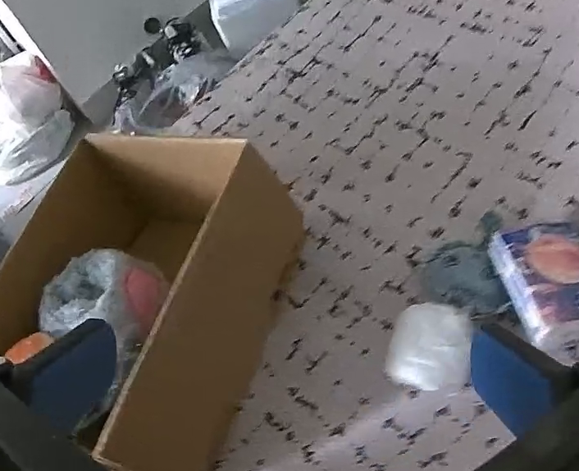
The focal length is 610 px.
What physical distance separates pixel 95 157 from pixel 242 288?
166 millimetres

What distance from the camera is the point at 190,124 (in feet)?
1.708

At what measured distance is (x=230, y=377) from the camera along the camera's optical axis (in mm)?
341

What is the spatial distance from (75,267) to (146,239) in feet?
0.285

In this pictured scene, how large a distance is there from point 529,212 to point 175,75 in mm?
966

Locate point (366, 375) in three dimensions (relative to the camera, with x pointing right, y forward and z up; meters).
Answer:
(0.043, 0.338, -0.079)

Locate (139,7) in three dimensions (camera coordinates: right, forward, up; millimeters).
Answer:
(-366, 1377, 545)

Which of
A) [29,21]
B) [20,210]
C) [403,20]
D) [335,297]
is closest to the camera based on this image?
[335,297]

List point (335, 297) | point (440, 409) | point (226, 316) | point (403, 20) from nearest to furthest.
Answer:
point (440, 409), point (226, 316), point (335, 297), point (403, 20)

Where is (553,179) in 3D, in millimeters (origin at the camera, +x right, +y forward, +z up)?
(165, 357, 33)

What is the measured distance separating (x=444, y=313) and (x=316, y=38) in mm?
309

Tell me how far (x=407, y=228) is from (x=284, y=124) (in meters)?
0.150

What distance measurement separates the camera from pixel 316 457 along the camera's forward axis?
0.319 m

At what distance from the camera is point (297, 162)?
1.483 feet

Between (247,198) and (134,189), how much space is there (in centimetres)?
13.9

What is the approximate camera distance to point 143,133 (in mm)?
1175

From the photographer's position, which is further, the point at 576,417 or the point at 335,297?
the point at 335,297

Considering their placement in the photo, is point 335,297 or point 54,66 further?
point 54,66

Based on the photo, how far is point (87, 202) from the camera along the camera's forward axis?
0.425 m

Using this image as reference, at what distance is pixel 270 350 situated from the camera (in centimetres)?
37.4

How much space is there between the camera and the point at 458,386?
305 mm

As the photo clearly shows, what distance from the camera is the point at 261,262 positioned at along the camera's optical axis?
14.07 inches

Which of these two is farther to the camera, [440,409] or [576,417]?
[440,409]
